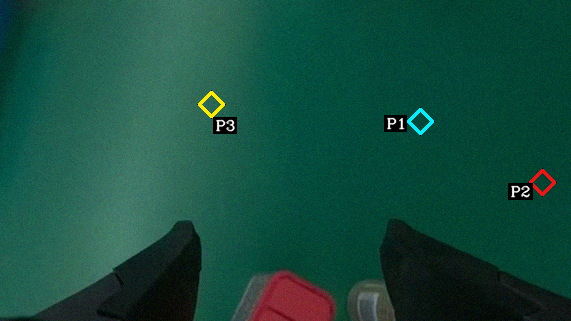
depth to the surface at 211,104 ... 14.3 inches.
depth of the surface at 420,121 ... 16.3 inches.
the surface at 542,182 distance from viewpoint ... 16.8 inches.
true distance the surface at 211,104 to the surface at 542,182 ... 13.8 inches.
